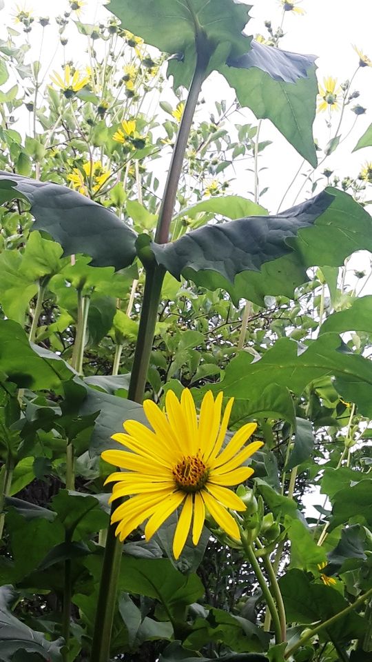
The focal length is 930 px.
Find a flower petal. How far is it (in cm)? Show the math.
Pixel: (182, 527)
Edges: (175, 558), (190, 494)
Span in the image = √((190 - 175)² + (558 - 494)²) = 66 px
Actual span ≈ 3.1 cm
Distance from the camera = focal length · actual span / span in the image = 930 · 3.1 / 66 = 43.7 cm
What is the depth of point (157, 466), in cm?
47.7
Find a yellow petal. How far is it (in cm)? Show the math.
Pixel: (222, 429)
Edges: (212, 460), (232, 398)
Span in the image = √((232 - 212)² + (460 - 398)²) = 65 px
Actual span ≈ 3.3 cm
Distance from the camera = focal length · actual span / span in the image = 930 · 3.3 / 65 = 47.2 cm
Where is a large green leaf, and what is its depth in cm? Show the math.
Pixel: (243, 252)
Edges: (167, 269), (333, 202)
Span in the image = √((333 - 167)² + (269 - 202)²) = 179 px
Actual span ≈ 10.0 cm
Distance from the camera = focal length · actual span / span in the image = 930 · 10.0 / 179 = 52.0 cm
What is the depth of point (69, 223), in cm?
51.1
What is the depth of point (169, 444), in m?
0.473
